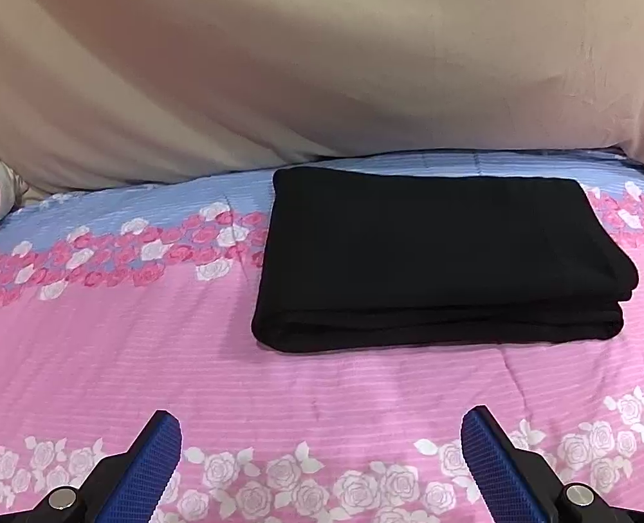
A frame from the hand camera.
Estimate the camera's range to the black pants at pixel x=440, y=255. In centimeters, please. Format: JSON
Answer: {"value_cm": 29}
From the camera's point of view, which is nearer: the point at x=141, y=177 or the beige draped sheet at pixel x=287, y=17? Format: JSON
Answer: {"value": "beige draped sheet at pixel x=287, y=17"}
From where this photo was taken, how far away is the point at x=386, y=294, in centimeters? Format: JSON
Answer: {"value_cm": 25}
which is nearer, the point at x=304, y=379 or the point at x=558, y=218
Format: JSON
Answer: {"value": "point at x=304, y=379"}
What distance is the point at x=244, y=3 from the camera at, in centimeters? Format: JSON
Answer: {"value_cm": 29}
